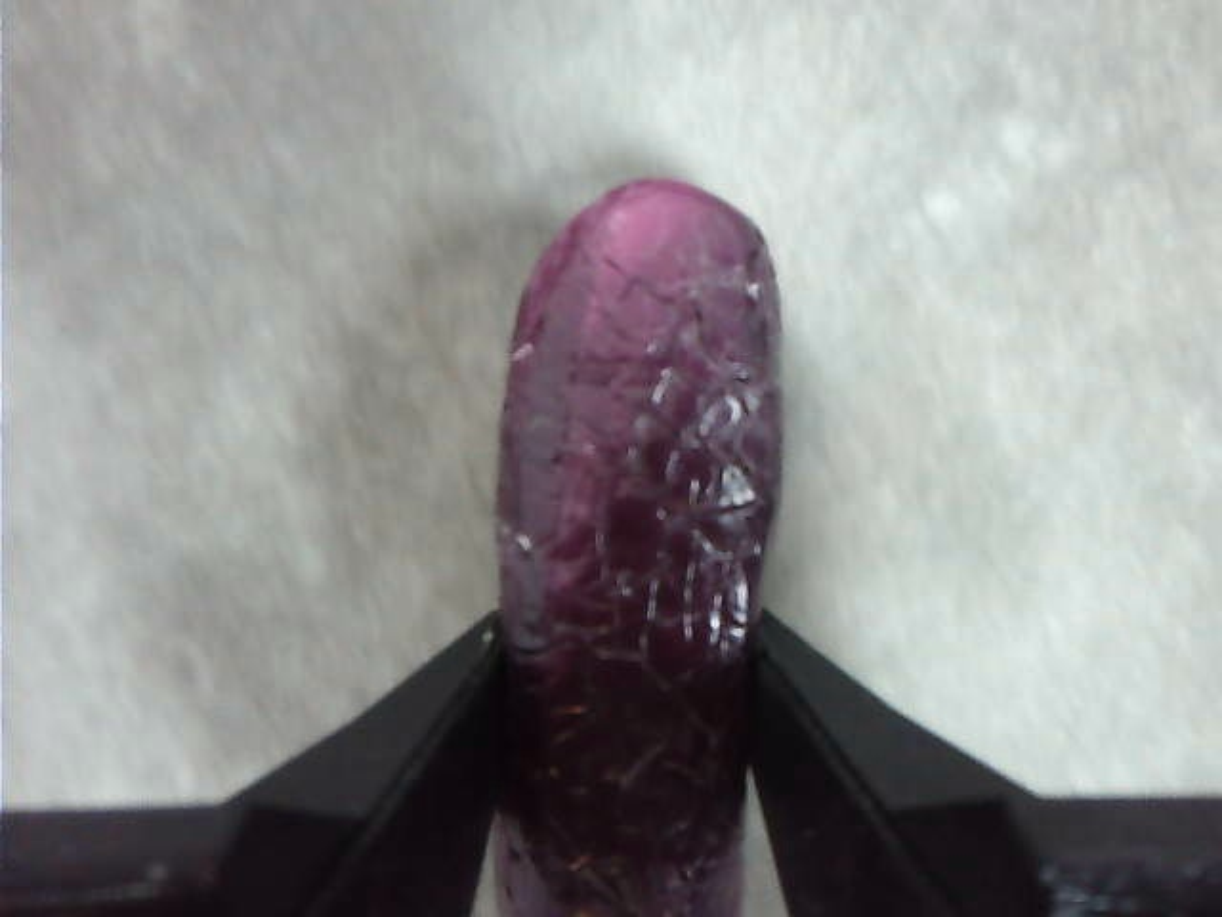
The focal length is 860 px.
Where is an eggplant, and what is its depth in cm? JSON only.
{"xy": [640, 497], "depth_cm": 10.3}
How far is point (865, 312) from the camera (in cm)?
15.3
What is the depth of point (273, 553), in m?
0.149
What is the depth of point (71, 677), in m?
0.147
